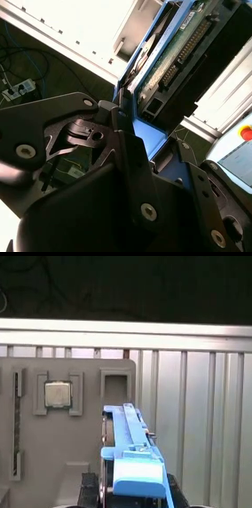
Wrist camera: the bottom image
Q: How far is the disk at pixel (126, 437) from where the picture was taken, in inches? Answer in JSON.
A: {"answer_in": 6.7}
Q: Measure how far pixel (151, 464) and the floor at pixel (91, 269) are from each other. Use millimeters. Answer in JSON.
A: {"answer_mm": 1226}
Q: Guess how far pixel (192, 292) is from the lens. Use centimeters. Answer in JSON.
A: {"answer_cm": 130.2}
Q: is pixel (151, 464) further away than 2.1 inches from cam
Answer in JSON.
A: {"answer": true}
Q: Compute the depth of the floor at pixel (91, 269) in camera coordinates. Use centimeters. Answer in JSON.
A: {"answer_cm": 126.9}
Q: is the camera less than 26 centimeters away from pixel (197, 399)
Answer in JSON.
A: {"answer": false}
